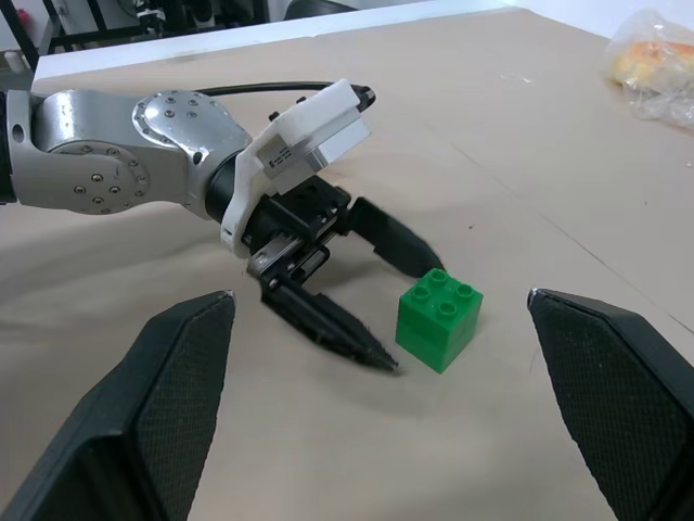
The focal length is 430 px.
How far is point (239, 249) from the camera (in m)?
0.23
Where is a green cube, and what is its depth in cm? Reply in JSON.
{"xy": [439, 309], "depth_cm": 20.1}
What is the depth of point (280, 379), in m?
0.22
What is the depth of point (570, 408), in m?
0.08
